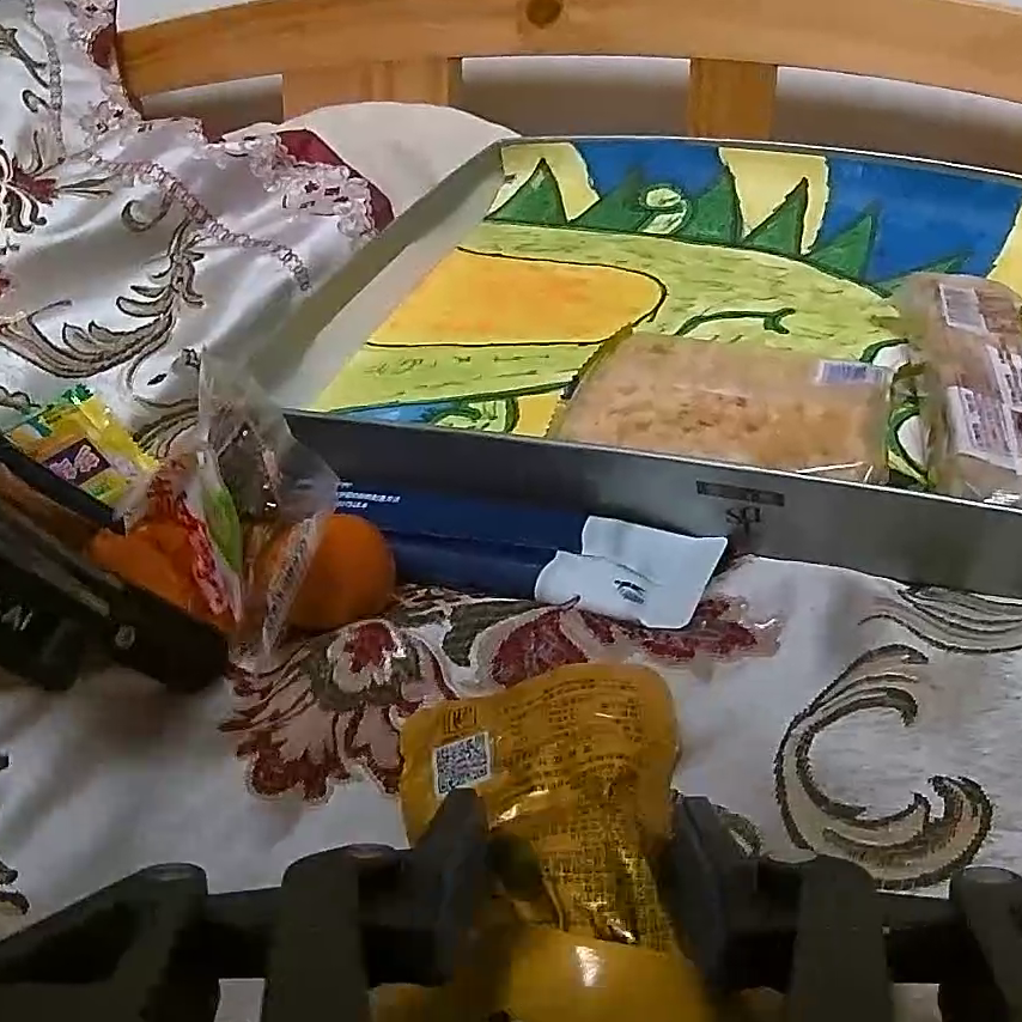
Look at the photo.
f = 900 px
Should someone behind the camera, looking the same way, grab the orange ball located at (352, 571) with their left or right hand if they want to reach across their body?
Right
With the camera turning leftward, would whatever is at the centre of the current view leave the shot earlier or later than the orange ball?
Earlier
